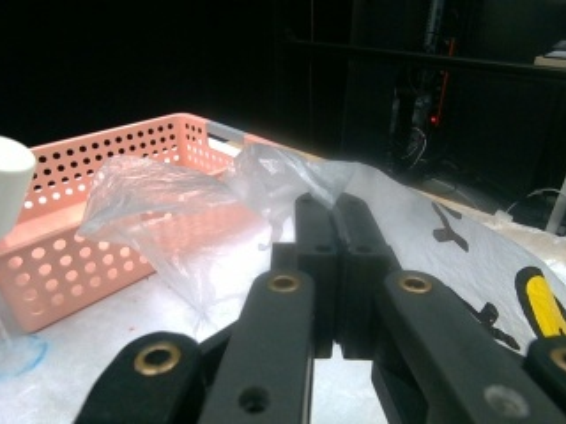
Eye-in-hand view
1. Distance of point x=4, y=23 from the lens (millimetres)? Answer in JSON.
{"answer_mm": 931}
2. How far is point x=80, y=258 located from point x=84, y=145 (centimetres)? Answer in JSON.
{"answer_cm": 22}
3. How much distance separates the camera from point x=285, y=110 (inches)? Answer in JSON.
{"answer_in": 59}
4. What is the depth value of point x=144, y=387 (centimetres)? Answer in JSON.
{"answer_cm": 5}
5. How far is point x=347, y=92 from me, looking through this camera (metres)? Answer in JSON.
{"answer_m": 1.41}
